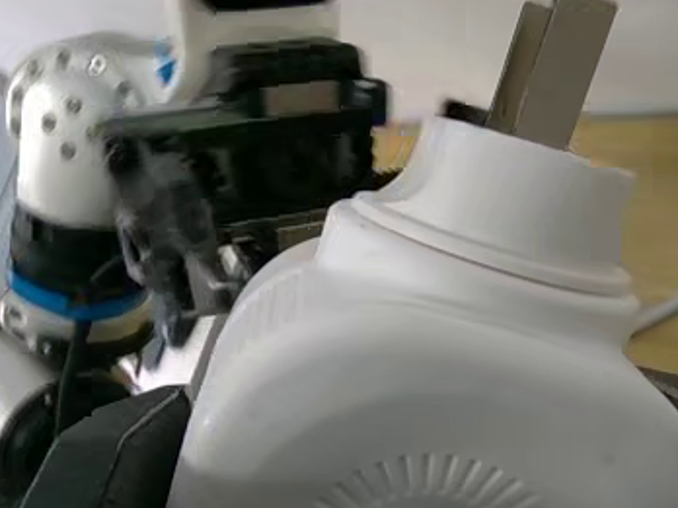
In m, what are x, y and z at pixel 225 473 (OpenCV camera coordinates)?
(-0.011, 0.022, 0.073)

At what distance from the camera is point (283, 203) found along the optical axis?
0.194 m

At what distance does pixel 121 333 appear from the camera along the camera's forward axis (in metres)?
0.323

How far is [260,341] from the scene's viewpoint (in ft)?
0.250

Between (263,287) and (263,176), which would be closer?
(263,287)

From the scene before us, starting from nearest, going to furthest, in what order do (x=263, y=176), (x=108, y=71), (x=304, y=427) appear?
(x=304, y=427)
(x=263, y=176)
(x=108, y=71)

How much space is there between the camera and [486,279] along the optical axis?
7.6cm

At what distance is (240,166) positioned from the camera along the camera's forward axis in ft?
0.618

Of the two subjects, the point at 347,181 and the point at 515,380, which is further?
the point at 347,181

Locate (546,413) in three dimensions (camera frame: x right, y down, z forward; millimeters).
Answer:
(20, 16, 73)

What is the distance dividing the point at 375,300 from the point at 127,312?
26.3cm

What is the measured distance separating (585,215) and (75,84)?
0.798 feet

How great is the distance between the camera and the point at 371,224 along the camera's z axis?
0.272ft

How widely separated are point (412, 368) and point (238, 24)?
0.443ft

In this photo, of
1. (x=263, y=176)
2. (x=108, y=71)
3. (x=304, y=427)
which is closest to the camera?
(x=304, y=427)

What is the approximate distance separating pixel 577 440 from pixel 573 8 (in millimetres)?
48

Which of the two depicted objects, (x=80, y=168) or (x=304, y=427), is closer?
(x=304, y=427)

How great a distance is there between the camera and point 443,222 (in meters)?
0.081

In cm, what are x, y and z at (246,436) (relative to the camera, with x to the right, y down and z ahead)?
(-0.9, 1.8, 7.2)

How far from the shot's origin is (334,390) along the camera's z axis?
0.072m

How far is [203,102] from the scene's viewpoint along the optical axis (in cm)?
19.1

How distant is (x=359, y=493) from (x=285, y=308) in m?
0.021

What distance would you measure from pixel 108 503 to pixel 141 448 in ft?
0.035
